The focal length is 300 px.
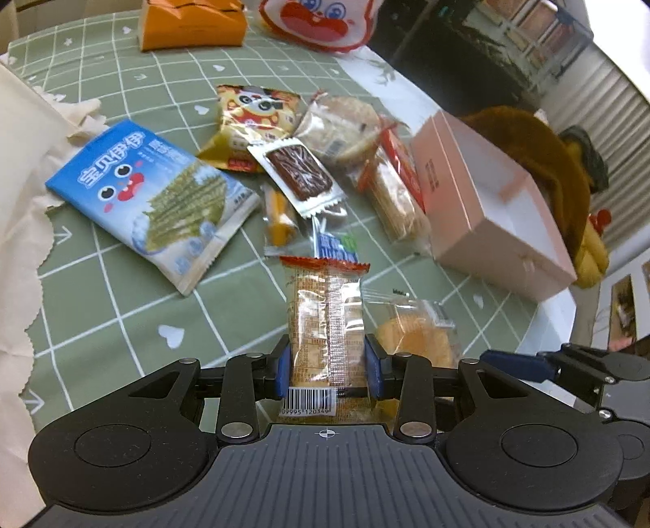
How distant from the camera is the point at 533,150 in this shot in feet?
2.101

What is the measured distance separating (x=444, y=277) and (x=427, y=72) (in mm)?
2230

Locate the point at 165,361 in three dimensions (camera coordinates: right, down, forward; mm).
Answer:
(-88, 51, 146)

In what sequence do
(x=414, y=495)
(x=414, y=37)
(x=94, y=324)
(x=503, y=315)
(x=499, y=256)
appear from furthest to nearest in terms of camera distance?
(x=414, y=37)
(x=503, y=315)
(x=499, y=256)
(x=94, y=324)
(x=414, y=495)

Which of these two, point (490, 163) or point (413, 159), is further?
point (490, 163)

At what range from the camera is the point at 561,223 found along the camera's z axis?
1.843 ft

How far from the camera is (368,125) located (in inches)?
9.85

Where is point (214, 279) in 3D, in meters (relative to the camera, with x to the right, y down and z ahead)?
(-0.070, 0.007, 0.183)

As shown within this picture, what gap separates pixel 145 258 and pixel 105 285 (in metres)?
0.032

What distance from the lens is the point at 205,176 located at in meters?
0.196

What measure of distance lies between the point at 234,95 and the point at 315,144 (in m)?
0.088

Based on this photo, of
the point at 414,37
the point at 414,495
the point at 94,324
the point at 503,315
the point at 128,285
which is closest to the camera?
the point at 414,495

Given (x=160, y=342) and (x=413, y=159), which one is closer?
(x=160, y=342)

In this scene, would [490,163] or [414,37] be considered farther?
[414,37]

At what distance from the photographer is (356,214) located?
0.264 meters

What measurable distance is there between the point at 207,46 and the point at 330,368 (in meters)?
0.445

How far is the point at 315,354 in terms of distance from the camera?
5.16 inches

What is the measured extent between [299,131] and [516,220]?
350 millimetres

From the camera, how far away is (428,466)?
48mm

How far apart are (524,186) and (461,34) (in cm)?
195.6

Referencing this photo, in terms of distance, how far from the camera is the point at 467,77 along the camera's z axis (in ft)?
5.310

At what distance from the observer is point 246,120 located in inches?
9.01

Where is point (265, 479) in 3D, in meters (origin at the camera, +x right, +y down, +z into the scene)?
(-0.011, 0.039, 0.046)
